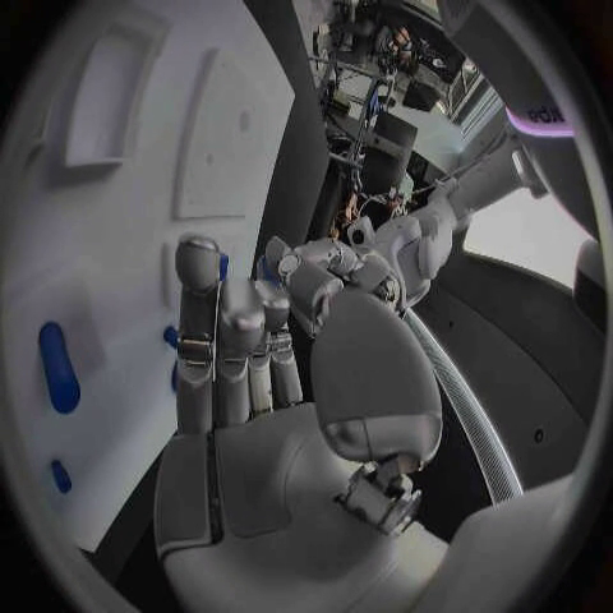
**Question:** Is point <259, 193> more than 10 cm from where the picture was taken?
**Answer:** Yes.

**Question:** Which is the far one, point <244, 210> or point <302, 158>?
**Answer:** point <302, 158>

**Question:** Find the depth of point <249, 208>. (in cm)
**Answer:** 20.8

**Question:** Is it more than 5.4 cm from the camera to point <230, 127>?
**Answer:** Yes.

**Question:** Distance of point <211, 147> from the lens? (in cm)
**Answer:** 10.4

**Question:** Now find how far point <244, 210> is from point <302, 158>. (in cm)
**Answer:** 20.7

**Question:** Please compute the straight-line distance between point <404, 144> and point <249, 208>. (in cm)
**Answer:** 122.2

